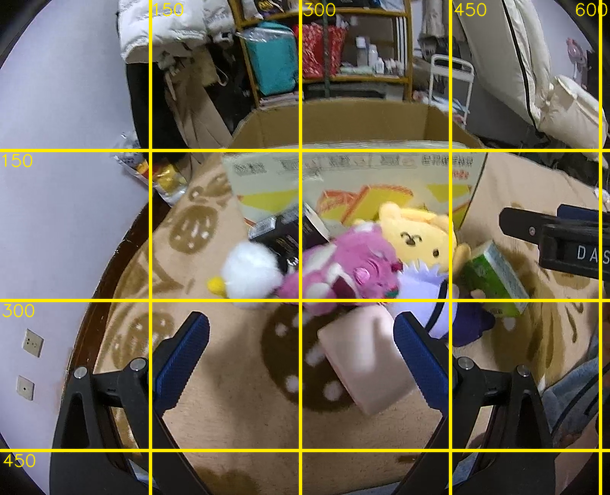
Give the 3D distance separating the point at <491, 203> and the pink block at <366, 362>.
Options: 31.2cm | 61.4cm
31.2cm
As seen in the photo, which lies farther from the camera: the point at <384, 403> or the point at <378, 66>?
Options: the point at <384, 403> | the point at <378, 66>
the point at <378, 66>
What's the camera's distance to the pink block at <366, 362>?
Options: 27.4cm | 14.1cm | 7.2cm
14.1cm
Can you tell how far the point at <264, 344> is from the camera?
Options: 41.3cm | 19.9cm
19.9cm
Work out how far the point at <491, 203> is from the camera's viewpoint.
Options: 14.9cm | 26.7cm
26.7cm
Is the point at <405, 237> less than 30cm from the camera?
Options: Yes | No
Yes
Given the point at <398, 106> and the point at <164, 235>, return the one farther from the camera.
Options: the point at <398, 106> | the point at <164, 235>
the point at <164, 235>
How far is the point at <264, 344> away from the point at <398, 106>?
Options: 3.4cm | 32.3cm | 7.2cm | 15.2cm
32.3cm
